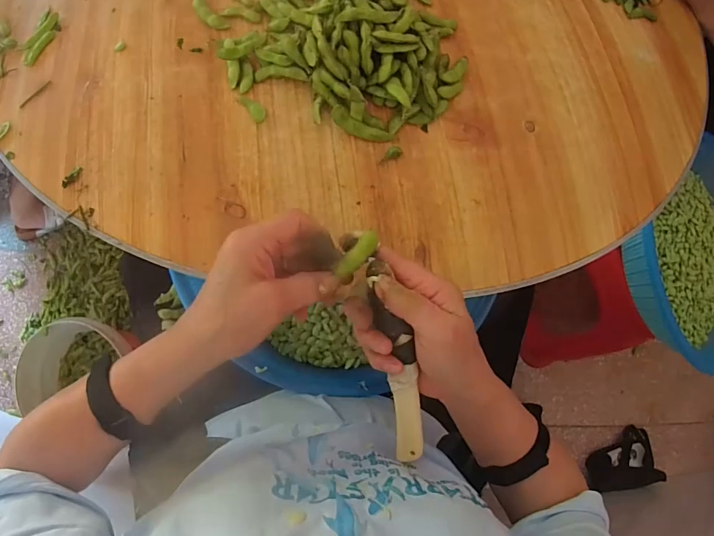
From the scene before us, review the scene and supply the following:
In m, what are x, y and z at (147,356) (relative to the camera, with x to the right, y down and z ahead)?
(-0.141, 0.060, 0.277)

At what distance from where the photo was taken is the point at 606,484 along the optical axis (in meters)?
1.042

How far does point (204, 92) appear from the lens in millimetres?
384

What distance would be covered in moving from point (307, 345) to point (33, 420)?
1.166ft

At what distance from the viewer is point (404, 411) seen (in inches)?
13.49

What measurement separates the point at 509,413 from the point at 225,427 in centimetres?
28.9

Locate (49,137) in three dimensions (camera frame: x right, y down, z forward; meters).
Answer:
(-0.304, -0.138, 0.362)

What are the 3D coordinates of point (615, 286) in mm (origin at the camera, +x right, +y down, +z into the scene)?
(476, 28, 724)

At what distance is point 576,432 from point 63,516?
1272 millimetres

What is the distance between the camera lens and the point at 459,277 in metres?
0.387

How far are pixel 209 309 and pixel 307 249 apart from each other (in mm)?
82

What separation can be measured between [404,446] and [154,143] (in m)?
0.345

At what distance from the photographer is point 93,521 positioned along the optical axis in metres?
0.223

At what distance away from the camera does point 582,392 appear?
1140 millimetres

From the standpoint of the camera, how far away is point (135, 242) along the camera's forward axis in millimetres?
359

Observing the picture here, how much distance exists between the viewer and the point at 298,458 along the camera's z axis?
0.313 metres

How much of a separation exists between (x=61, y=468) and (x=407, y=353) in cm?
28.5

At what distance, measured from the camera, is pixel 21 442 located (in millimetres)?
257
